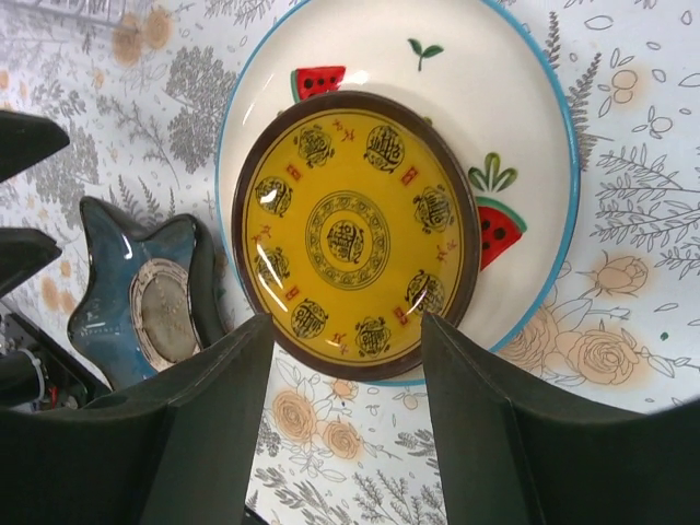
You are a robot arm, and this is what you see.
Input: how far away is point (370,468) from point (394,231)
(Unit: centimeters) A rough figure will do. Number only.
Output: 16
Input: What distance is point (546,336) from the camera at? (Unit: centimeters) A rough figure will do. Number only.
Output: 21
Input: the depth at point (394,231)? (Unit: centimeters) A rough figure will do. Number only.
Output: 22
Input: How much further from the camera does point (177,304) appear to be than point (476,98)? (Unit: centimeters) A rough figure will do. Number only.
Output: 16
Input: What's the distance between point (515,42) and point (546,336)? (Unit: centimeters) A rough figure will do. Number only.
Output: 13
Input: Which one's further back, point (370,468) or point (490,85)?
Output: point (370,468)
